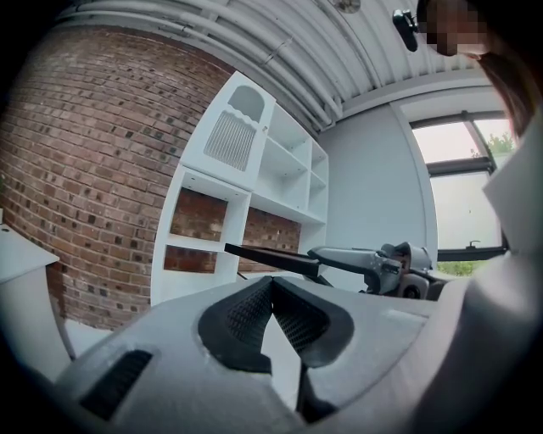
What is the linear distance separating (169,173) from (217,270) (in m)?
0.57

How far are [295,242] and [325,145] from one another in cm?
128.6

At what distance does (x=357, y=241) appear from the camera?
1.01 metres

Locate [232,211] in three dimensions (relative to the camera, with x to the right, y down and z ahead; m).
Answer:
(-0.193, -0.019, 0.612)

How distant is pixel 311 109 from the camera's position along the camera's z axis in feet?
4.05

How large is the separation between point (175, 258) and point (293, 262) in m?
0.70

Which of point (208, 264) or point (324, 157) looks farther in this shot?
point (324, 157)

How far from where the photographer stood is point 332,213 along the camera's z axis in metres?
1.24

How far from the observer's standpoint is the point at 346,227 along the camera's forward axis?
110.9 centimetres

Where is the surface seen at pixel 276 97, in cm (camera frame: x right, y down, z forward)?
(4.3, -127.2, 109.3)

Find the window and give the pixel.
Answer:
(462,203)

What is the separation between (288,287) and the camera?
8.5 centimetres

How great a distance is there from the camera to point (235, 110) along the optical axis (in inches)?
18.42

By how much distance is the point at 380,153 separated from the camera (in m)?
0.97

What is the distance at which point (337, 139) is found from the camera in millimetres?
1352

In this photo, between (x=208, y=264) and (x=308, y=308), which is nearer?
(x=308, y=308)

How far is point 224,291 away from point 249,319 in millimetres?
25

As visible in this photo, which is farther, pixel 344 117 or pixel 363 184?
pixel 344 117
